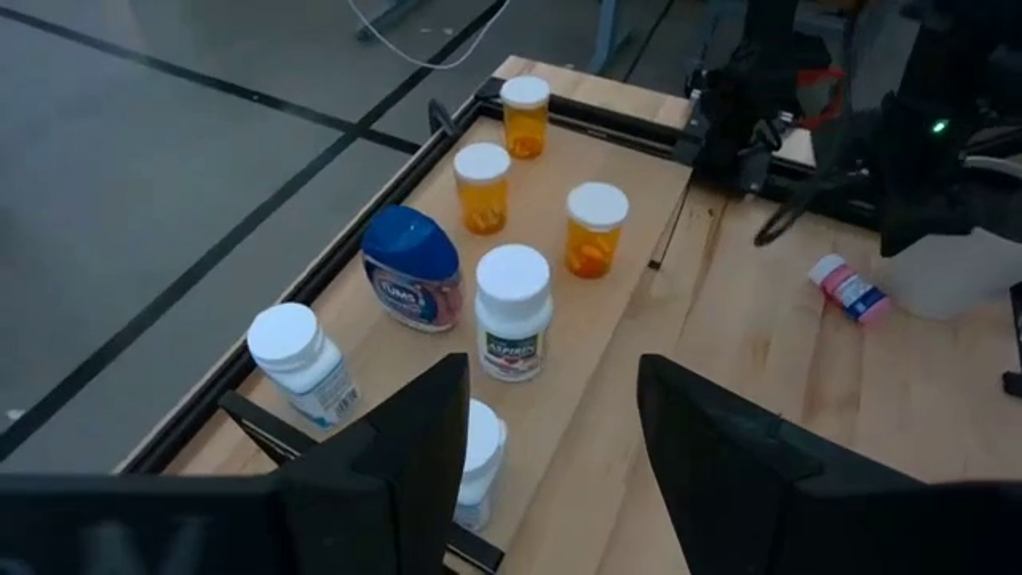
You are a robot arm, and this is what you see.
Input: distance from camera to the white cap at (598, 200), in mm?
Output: The depth is 380 millimeters.
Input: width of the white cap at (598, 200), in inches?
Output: I'd say 1.7 inches.
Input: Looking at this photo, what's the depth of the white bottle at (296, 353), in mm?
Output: Close to 285 millimeters.
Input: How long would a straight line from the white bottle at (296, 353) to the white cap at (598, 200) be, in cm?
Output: It's about 22.9 centimeters.
